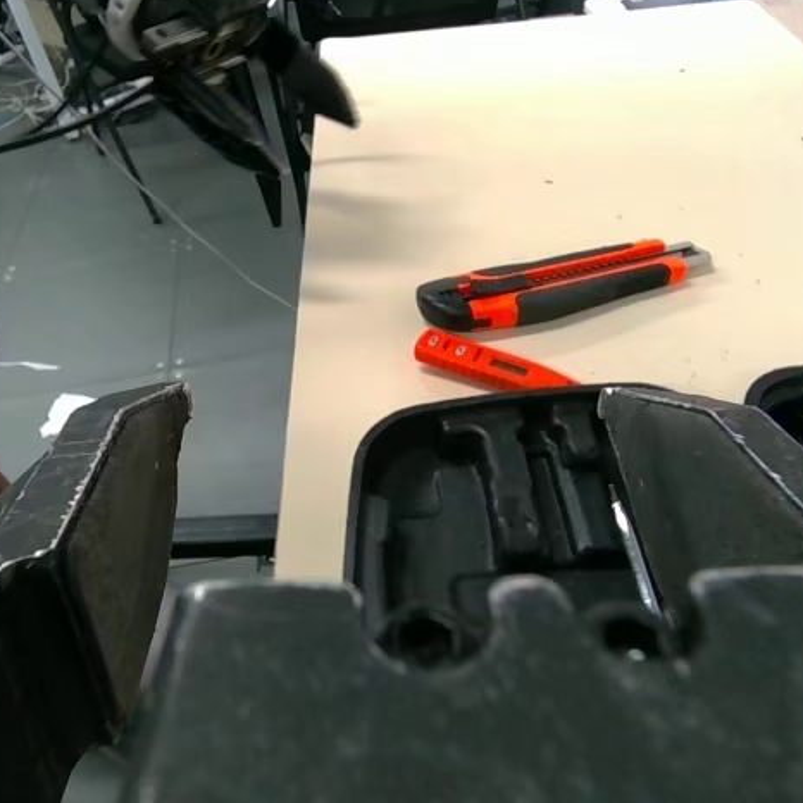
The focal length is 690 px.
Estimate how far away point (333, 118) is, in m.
0.39
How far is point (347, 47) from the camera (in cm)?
62.7
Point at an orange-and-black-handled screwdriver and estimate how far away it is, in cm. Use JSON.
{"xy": [557, 286], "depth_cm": 33.7}
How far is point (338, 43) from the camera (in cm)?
63.2
